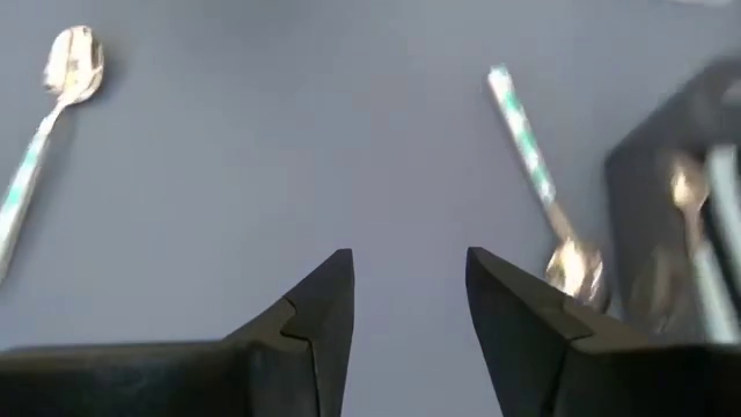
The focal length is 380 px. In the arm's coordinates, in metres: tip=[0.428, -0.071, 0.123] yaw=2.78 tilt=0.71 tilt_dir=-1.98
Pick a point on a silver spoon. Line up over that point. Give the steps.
Silver spoon: pixel (690, 187)
Spot straight below the gripper: (378, 311)
Offset right in the picture: about 0.202 m
Offset up in the picture: about 0.076 m
Picture right, in the arm's axes = (cos(yaw), sin(yaw)) = (cos(2.78), sin(2.78)) = (-0.935, 0.354)
Picture up, in the arm's axes = (-sin(yaw), cos(yaw)) = (-0.354, -0.935)
Move = offset right * picture right + offset up * picture up = 0.202 * (-0.935, 0.354) + 0.076 * (-0.354, -0.935) = (-0.216, 0.000) m
New position = tip + move = (0.428, -0.071) + (-0.216, 0.000) = (0.212, -0.071) m
Distance to move = sqrt((-0.216)^2 + 0.000^2) = 0.216 m
Lined up already (within 0.02 m)? 0.216 >= 0.02, so no
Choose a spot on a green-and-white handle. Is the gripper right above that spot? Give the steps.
Green-and-white handle: pixel (21, 185)
Spot straight below the gripper: (378, 311)
Offset right in the picture: about -0.230 m
Offset up in the picture: about 0.078 m
Picture right, in the arm's axes = (cos(yaw), sin(yaw)) = (cos(2.78), sin(2.78)) = (-0.935, 0.354)
Picture up, in the arm's axes = (-sin(yaw), cos(yaw)) = (-0.354, -0.935)
Move = offset right * picture right + offset up * picture up = -0.230 * (-0.935, 0.354) + 0.078 * (-0.354, -0.935) = (0.187, -0.154) m
New position = tip + move = (0.428, -0.071) + (0.187, -0.154) = (0.615, -0.225) m
Distance to move = sqrt(0.187^2 + (-0.154)^2) = 0.242 m
Lined up (within 0.02 m)? 0.242 >= 0.02, so no
